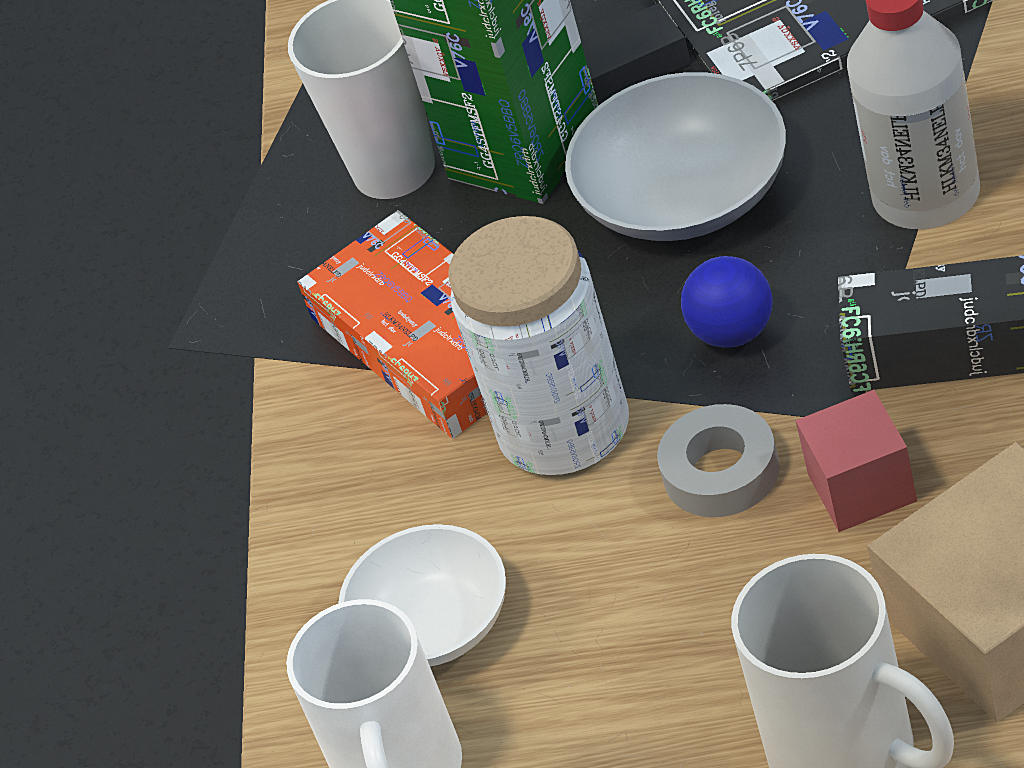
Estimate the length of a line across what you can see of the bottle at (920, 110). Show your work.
True span: about 6.2 cm
Endpoints: (857, 120), (968, 103)
Apparent span = sqrt((968 - 857)^2 + (120 - 103)^2) = 112 px
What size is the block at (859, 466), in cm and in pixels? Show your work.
True span: about 6.2 cm
Endpoints: (835, 405), (879, 515)
Apparent span = sqrt((879 - 835)^2 + (515 - 405)^2) = 118 px
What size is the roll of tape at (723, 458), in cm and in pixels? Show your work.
True span: about 6.2 cm
Endpoints: (662, 476), (774, 444)
Apparent span = sqrt((774 - 662)^2 + (476 - 444)^2) = 116 px
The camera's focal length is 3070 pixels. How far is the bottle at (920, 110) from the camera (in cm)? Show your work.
Distance = focal length * true span / apparent span = 3070 * 6.2 / 112 = 169.9 cm
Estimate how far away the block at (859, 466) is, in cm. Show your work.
Distance = focal length * true span / apparent span = 3070 * 6.2 / 118 = 161.3 cm
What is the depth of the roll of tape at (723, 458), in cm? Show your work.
Distance = focal length * true span / apparent span = 3070 * 6.2 / 116 = 164.1 cm
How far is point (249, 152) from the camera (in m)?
3.28
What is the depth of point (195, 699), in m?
2.79
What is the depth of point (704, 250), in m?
1.78
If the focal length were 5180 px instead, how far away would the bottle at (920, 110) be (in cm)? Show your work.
Distance = focal length * true span / apparent span = 5180 * 6.2 / 112 = 286.8 cm
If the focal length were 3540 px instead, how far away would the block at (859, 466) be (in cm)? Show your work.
Distance = focal length * true span / apparent span = 3540 * 6.2 / 118 = 186.0 cm
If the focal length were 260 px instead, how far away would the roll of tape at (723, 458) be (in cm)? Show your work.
Distance = focal length * true span / apparent span = 260 * 6.2 / 116 = 13.9 cm
